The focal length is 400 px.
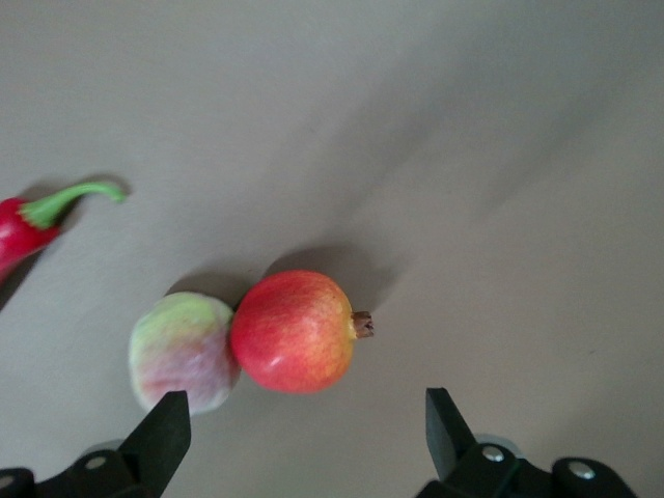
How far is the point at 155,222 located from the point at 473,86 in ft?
0.721

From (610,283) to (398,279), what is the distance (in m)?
0.164

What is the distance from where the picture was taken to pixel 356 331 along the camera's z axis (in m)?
0.240

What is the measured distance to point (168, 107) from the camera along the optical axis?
0.239 meters

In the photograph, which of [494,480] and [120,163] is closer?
[494,480]

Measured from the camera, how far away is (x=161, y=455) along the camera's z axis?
4.87 inches

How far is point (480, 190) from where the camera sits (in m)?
0.270

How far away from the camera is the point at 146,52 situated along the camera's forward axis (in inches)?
8.97

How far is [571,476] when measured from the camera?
9.3 cm

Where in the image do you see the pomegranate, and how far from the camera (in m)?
(294, 329), 0.215 m

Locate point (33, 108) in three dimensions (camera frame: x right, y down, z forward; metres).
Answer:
(-0.176, -0.083, 0.233)

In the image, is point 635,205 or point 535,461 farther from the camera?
point 535,461

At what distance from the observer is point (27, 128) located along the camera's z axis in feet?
0.774

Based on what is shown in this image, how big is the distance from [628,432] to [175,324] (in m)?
0.391

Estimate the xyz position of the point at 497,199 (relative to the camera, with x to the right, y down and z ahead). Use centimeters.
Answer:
(11.1, -3.5, 27.3)

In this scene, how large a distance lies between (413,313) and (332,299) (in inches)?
3.68

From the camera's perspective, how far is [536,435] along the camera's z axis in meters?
0.347

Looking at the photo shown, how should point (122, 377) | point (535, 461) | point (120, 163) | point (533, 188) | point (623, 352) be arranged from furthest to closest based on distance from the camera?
1. point (535, 461)
2. point (623, 352)
3. point (122, 377)
4. point (533, 188)
5. point (120, 163)
